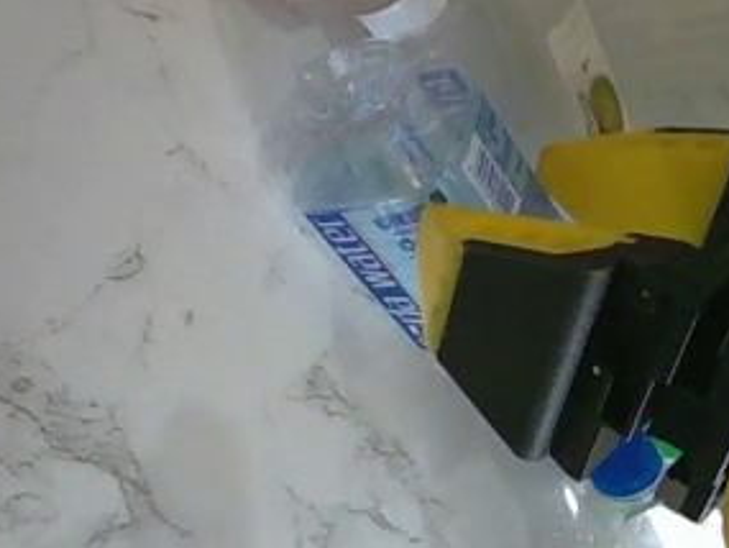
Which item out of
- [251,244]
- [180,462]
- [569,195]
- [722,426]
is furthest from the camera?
[569,195]

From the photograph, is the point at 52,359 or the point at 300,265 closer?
the point at 52,359

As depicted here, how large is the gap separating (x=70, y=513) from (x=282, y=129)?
0.13 metres

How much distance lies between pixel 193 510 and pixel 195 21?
14.1 cm

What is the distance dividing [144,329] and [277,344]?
5.4 cm

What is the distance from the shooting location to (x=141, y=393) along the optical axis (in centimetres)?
27.4

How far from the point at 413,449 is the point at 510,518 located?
73mm

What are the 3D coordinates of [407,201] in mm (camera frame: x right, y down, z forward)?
(12, -21, 292)

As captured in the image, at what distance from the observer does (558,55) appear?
0.34 metres

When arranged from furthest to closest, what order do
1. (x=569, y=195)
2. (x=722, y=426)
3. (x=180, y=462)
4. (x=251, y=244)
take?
(x=569, y=195)
(x=251, y=244)
(x=180, y=462)
(x=722, y=426)

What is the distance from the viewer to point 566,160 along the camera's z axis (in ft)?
1.09

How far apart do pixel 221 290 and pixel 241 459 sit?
0.05 metres

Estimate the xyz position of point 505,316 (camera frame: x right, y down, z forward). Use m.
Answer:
(0.033, 0.010, 0.252)

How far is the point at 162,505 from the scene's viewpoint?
280 millimetres

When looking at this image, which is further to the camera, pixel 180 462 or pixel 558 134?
pixel 558 134

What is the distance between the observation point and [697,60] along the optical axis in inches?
14.77

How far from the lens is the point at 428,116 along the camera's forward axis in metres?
0.30

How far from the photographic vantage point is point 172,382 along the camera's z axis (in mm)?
283

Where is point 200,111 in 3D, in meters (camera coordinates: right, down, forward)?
(-0.048, -0.048, 0.291)

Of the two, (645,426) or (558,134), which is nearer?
(645,426)

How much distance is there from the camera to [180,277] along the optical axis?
285 millimetres

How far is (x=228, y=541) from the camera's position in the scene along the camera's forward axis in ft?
0.98

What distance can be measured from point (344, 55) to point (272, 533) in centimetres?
15.3
